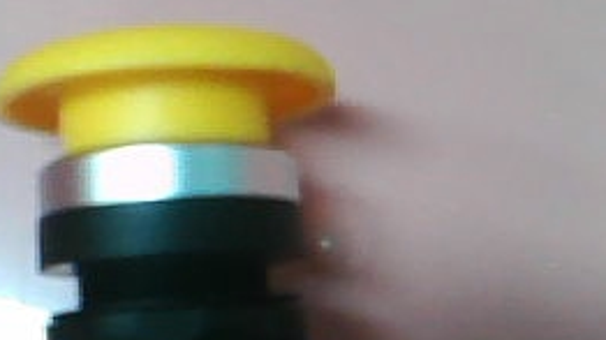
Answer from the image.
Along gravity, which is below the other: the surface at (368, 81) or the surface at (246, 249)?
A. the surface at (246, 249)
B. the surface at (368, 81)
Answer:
B. the surface at (368, 81)
